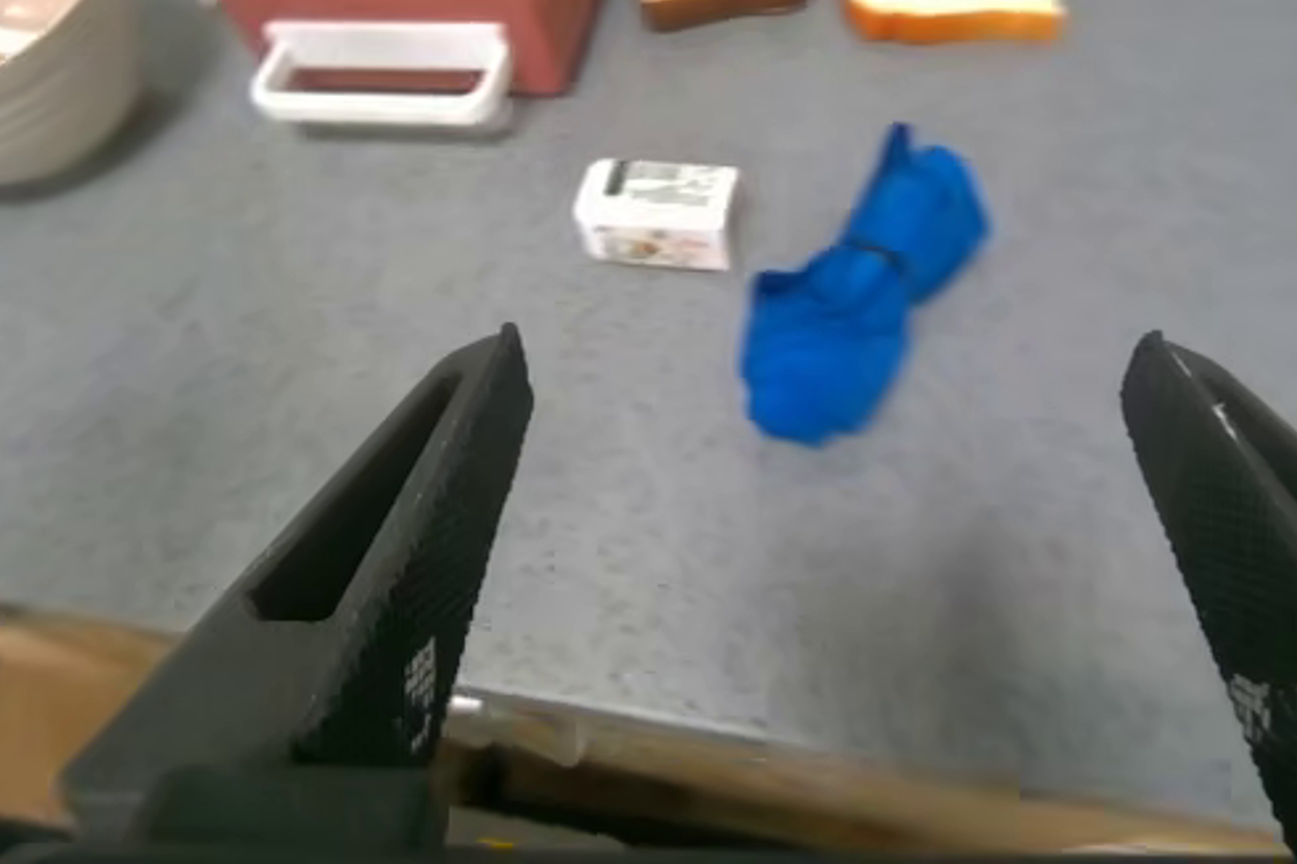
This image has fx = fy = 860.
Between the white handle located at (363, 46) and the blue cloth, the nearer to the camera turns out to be the blue cloth.
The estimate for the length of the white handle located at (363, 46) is 0.16 meters.
